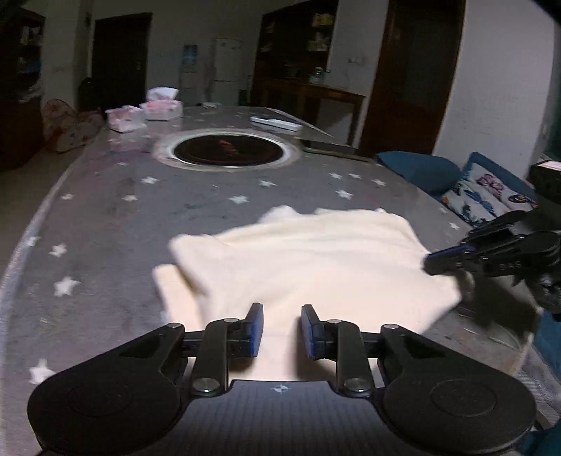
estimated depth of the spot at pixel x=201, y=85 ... 387.8 centimetres.
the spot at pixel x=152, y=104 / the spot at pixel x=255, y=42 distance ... 456.0 centimetres.
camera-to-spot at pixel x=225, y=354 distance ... 7.6 centimetres.
